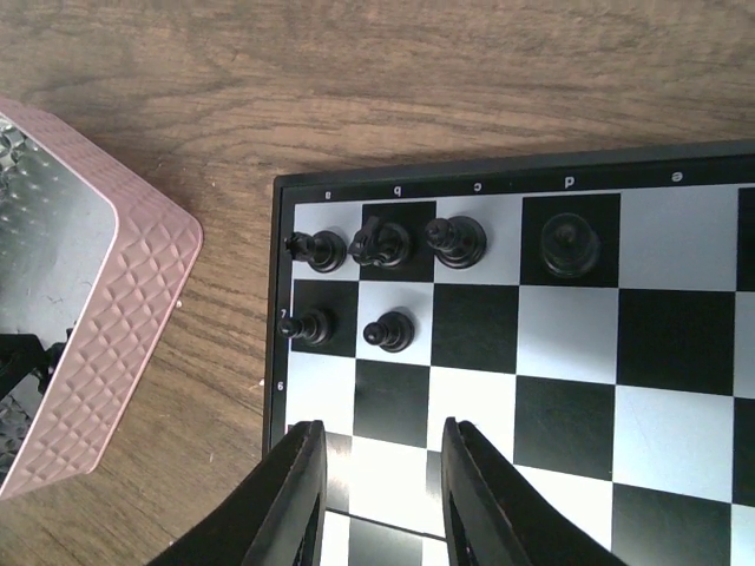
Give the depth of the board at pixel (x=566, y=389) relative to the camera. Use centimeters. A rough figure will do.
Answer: Roughly 16cm.
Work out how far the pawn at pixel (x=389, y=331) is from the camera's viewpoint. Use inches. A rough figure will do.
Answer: Roughly 7in.
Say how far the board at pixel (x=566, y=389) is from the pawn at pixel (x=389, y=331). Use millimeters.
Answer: Roughly 64mm.
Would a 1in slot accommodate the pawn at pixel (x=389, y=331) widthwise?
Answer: Yes.
